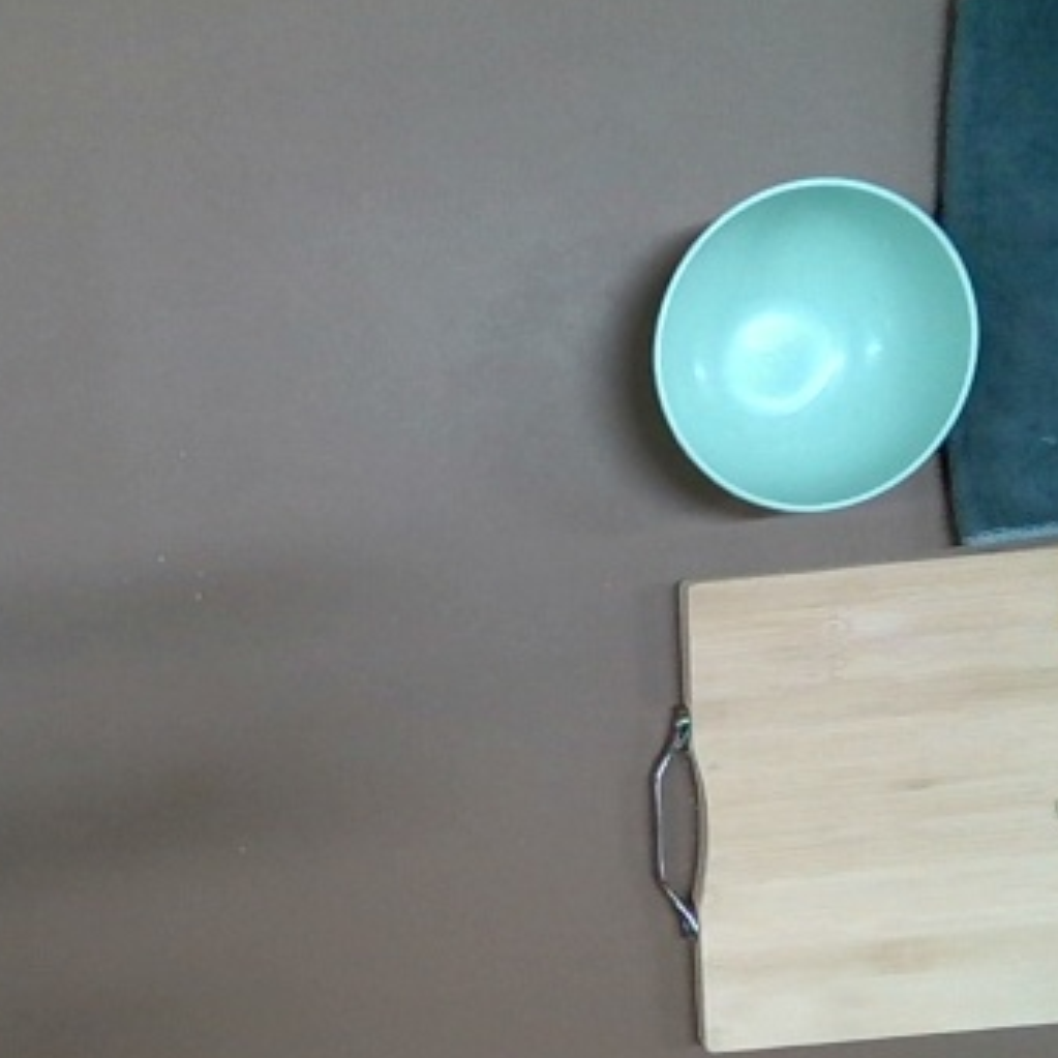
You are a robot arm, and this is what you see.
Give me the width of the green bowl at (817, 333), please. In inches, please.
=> 5.1
